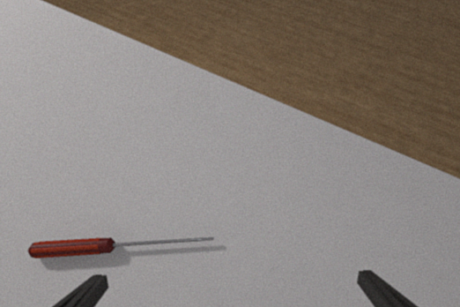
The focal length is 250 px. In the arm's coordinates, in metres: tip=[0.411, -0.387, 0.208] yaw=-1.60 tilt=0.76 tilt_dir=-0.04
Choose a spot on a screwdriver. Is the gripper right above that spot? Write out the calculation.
Screwdriver: at (91, 246)
Spot straight below the gripper: (234, 297)
Offset right in the picture ≈ -0.118 m
Offset up in the picture ≈ 0.040 m
Picture right, in the arm's axes = (cos(yaw), sin(yaw)) = (cos(-1.60), sin(-1.60)) = (-0.029, -1.000)
Picture up, in the arm's axes = (-sin(yaw), cos(yaw)) = (1.000, -0.029)
Move = offset right * picture right + offset up * picture up = -0.118 * (-0.029, -1.000) + 0.040 * (1.000, -0.029) = (0.043, 0.117) m
Target = tip + move = (0.411, -0.387) + (0.043, 0.117) = (0.454, -0.270) m
Length of the move = sqrt(0.043^2 + 0.117^2) = 0.125 m
Lined up (within 0.02 m)? 0.125 >= 0.02, so no
